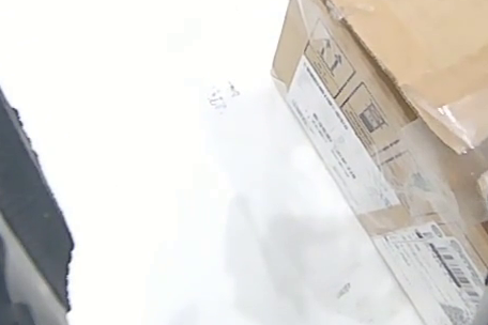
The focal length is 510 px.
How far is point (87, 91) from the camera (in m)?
0.38
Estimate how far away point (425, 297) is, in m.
0.33
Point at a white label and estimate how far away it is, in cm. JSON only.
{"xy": [365, 174], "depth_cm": 30.8}
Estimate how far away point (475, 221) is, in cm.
22.5
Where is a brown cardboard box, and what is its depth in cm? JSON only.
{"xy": [422, 29], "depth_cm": 23.5}
